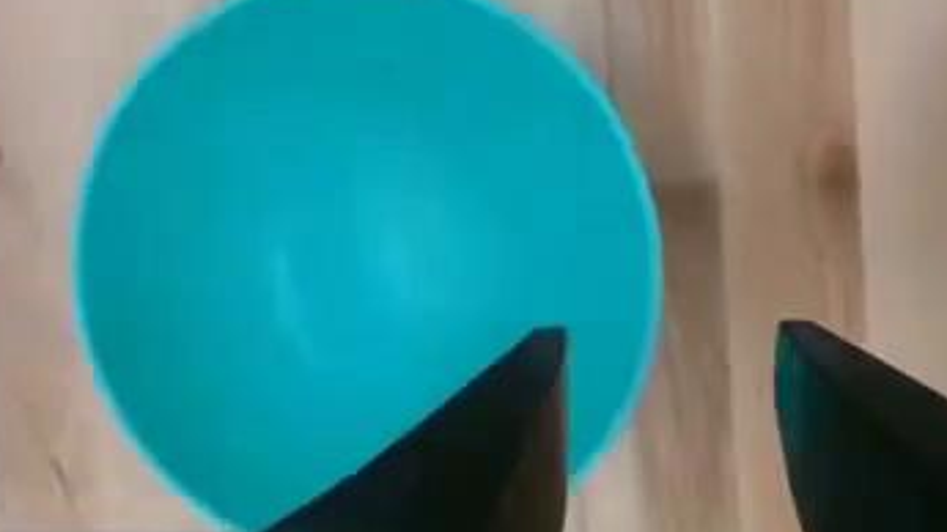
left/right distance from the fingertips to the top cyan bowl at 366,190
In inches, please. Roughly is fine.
Left by 3 inches
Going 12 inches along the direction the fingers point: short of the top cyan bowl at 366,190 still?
No
